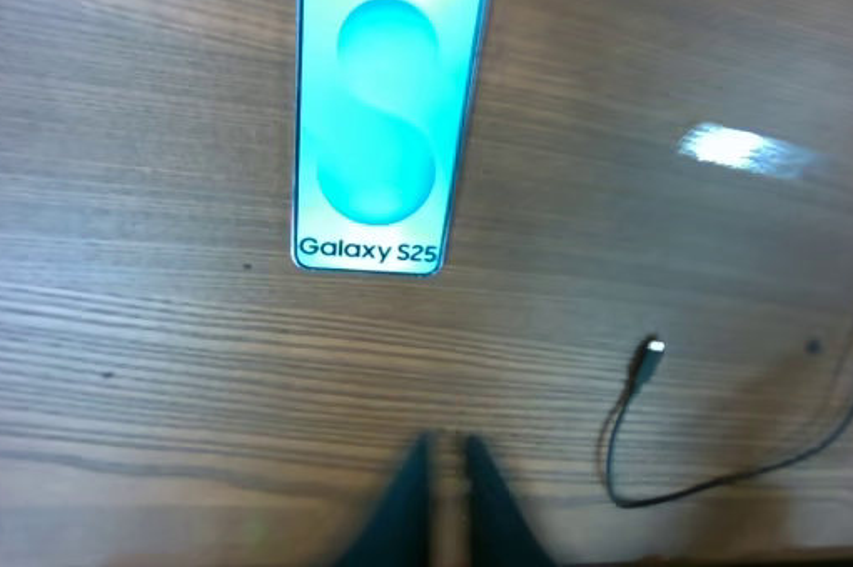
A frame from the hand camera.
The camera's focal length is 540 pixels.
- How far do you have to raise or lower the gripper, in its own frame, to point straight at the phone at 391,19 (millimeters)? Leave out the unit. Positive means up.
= 67
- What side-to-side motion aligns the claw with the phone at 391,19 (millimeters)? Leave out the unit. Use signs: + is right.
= -25
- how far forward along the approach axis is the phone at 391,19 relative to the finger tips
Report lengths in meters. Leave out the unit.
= 0.157
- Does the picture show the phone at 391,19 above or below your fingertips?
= above
